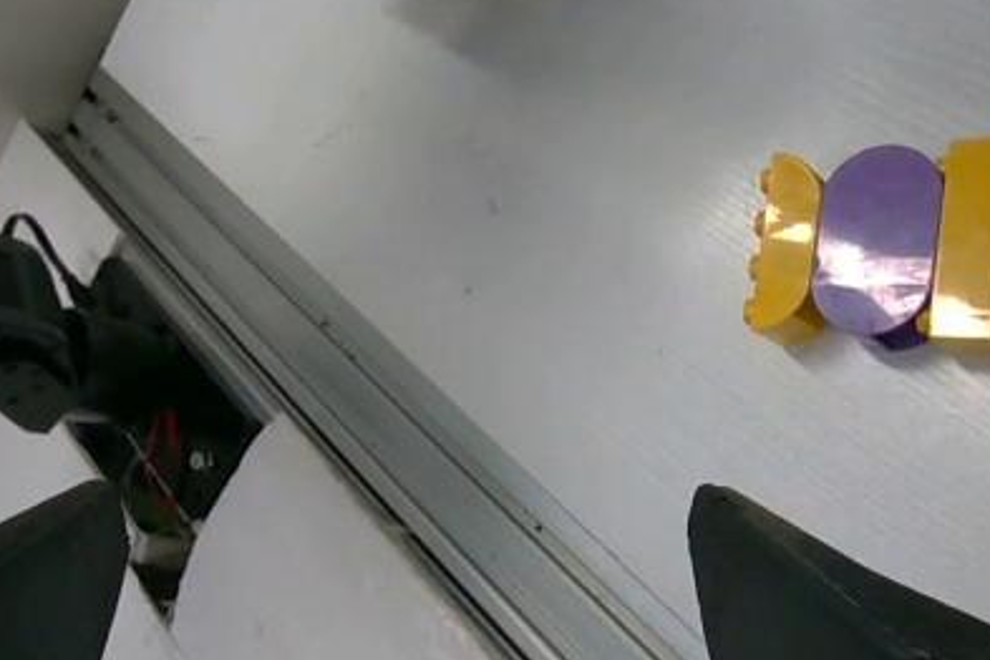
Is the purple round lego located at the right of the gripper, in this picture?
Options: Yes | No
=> Yes
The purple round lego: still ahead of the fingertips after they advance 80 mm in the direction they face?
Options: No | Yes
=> Yes
